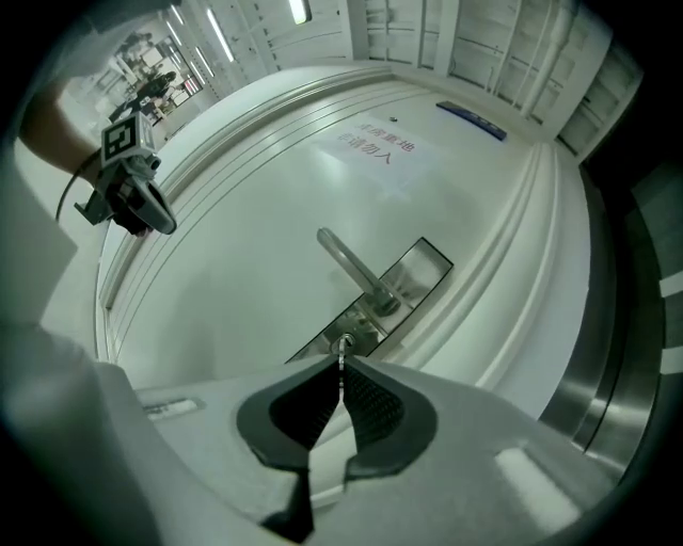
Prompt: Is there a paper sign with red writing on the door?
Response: Yes, a white paper with red characters is stuck to the door.

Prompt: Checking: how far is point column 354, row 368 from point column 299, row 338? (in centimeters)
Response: 16.2

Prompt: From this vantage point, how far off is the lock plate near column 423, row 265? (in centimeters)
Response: 23.0

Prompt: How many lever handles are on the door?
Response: There is one lever handle on the door.

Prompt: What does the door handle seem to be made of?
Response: Shiny metal

